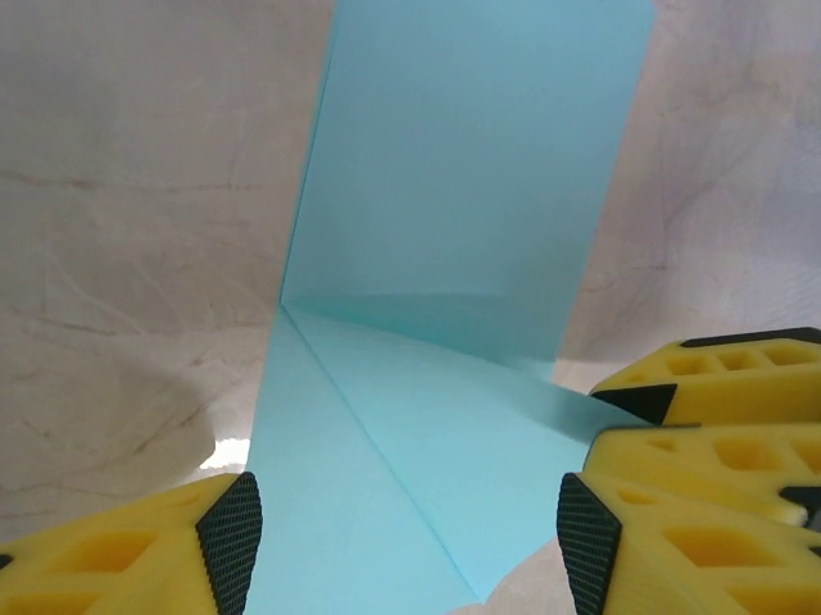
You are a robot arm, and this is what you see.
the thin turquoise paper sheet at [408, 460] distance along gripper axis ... 3.6 cm
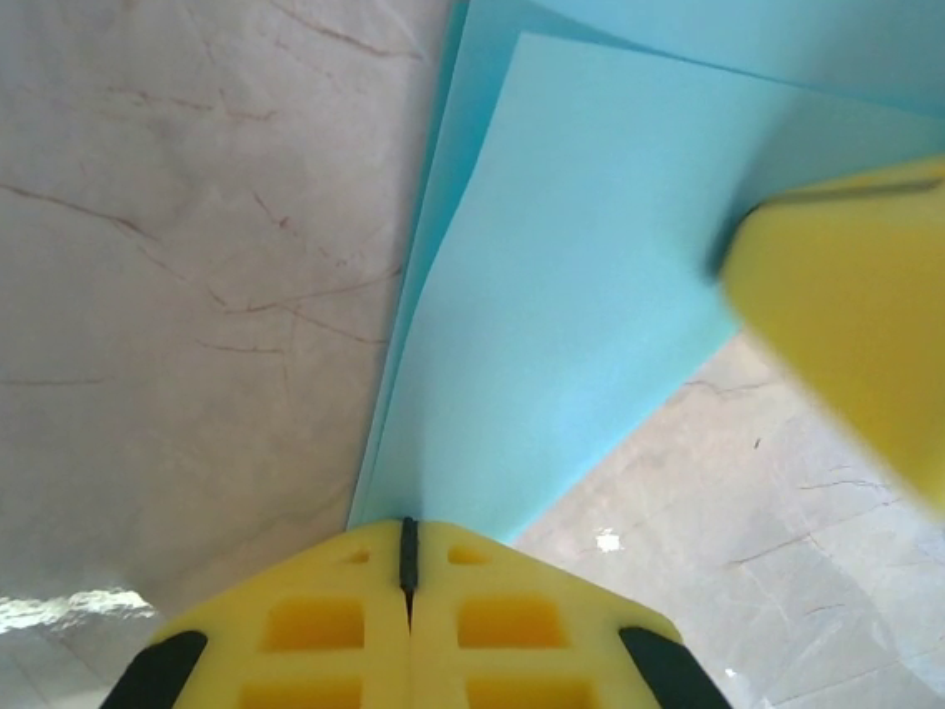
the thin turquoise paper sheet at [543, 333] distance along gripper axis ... 0.9 cm
